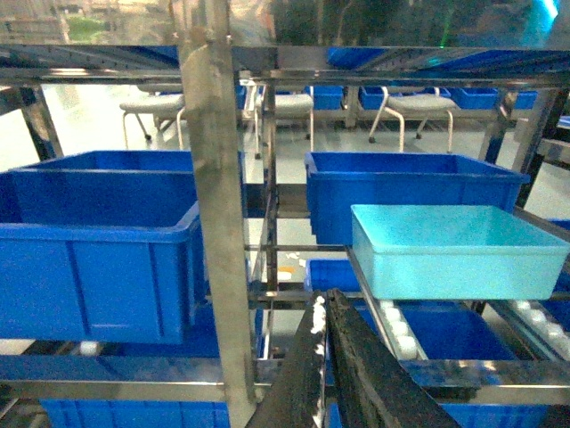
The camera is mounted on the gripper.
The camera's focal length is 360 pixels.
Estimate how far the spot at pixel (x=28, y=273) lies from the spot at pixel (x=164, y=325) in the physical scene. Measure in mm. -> 177 mm
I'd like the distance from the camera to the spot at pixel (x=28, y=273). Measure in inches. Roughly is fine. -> 18 in
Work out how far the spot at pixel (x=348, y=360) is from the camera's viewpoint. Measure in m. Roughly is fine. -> 0.08 m
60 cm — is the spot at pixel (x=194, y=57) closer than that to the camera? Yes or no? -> yes
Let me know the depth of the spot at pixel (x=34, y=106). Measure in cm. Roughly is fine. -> 101 cm
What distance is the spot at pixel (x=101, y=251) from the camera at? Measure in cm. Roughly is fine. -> 43 cm
